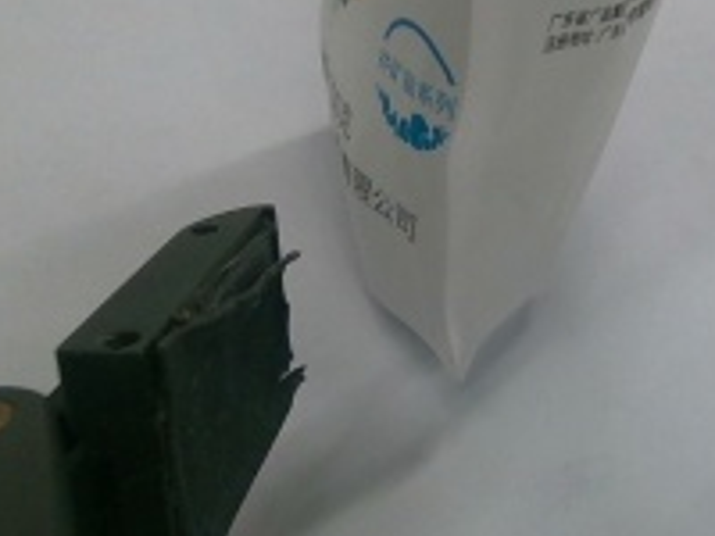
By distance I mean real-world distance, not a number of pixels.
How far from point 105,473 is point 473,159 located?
0.06 meters

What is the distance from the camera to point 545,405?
13.5 centimetres

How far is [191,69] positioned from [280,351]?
3.79 inches

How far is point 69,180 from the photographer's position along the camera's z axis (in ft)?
0.51

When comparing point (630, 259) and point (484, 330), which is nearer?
point (484, 330)

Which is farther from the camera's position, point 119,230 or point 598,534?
point 119,230

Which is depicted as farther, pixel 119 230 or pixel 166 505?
pixel 119 230

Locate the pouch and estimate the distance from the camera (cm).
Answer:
(505,80), 9.8 cm

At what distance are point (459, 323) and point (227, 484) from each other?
48mm

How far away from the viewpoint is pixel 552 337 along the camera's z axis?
0.14 m

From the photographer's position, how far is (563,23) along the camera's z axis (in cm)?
9.5

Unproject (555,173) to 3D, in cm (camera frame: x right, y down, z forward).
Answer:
(3.0, -1.4, 11.4)

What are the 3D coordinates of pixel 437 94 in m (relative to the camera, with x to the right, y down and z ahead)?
(0.011, -0.023, 0.102)

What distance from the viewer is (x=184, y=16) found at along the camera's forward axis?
187 millimetres

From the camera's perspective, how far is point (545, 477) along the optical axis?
127 millimetres

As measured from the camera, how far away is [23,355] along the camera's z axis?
13.4 centimetres

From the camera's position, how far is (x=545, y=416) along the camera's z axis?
5.26 inches

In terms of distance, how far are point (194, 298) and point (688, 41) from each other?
17.8cm
